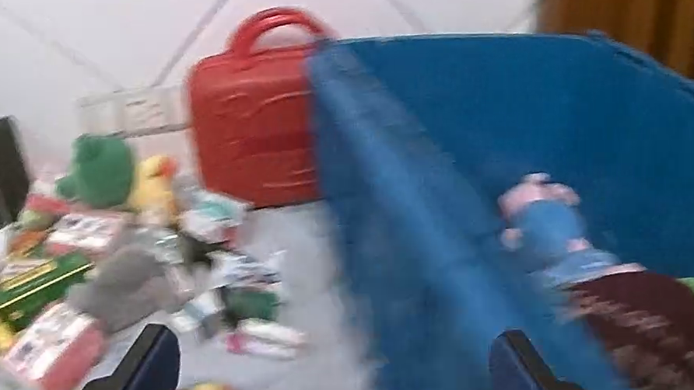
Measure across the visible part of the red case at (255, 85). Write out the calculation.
Real size ≈ 28.4 cm
Endpoints: (248, 203), (261, 11)
Size in the image = √((261 - 248)² + (203 - 11)²) = 192 px
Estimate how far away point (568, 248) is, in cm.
49.2
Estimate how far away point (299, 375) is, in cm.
48.3
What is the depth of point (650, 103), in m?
0.472
